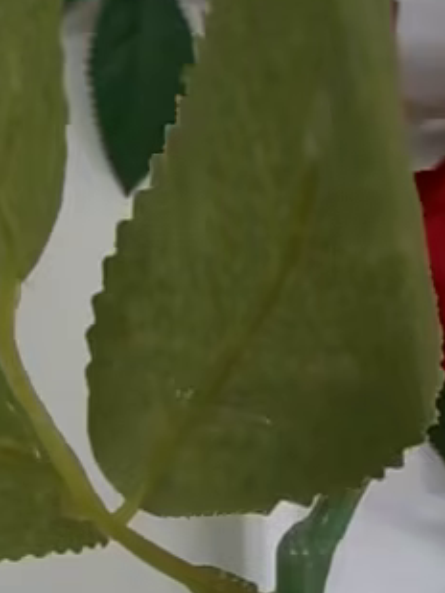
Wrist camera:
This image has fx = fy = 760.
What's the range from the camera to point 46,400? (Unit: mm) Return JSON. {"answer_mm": 297}
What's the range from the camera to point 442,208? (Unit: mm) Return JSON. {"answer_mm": 229}
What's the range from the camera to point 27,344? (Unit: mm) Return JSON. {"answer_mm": 295}
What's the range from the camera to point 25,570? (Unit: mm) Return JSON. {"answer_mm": 301}
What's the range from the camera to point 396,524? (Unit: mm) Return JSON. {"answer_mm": 303}
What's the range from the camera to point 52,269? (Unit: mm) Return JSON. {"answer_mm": 294}
